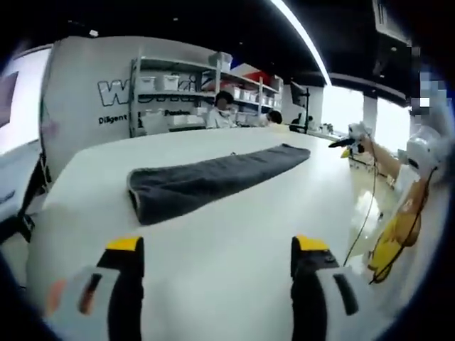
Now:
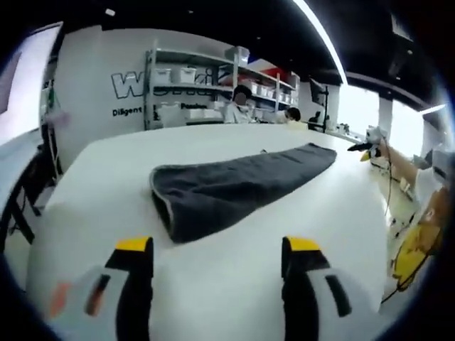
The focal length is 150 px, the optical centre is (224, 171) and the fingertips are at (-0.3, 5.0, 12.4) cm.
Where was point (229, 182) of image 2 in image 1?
[190, 179]
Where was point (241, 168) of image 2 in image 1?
[207, 169]
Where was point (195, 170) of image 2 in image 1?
[165, 171]
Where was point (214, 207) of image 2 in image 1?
[171, 199]
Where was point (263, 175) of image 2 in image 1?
[223, 173]
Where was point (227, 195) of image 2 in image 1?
[185, 190]
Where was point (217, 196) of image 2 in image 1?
[177, 190]
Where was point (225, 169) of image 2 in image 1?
[191, 170]
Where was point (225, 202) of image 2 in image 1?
[182, 195]
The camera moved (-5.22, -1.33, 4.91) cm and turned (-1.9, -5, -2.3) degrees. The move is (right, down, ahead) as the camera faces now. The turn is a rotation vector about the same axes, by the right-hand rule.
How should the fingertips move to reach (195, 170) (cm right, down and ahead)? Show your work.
In image 1: (165, 171)
Lens distortion: too large to triangulate
Depth by eye ≈ 28.1 cm
Right of the camera ≈ -5.6 cm
Down from the camera ≈ -0.2 cm
Offset = (right, down, depth) − fingertips = (-5.6, -0.2, 28.1) − (-0.3, 5.0, 12.4) = (-5.3, -5.2, 15.7) cm
Between the fingers? no
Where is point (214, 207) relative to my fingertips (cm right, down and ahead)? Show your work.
In image 1: (171, 199)
Lens distortion: too large to triangulate
Depth by eye ≈ 19.0 cm
Right of the camera = (x − centre x) × depth ÷ focal length = (214 − 224) × 19.0 ÷ 150 = -1.3 cm
Down from the camera = (y − centre y) × depth ÷ focal length = (207 − 171) × 19.0 ÷ 150 = 4.6 cm
Offset = (right, down, depth) − fingertips = (-1.3, 4.6, 19.0) − (-0.3, 5.0, 12.4) = (-1.0, -0.4, 6.6) cm
Between the fingers? no
